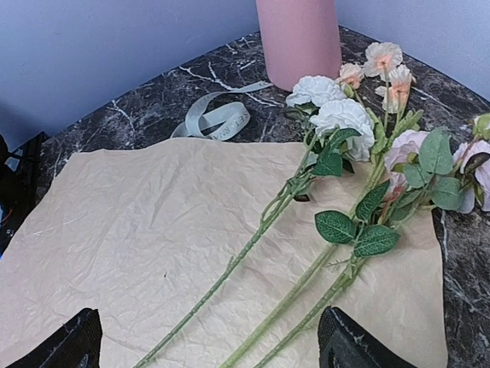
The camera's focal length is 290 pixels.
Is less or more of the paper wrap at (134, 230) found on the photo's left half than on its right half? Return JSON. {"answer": "more"}
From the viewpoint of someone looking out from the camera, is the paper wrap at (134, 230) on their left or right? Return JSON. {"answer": "left"}
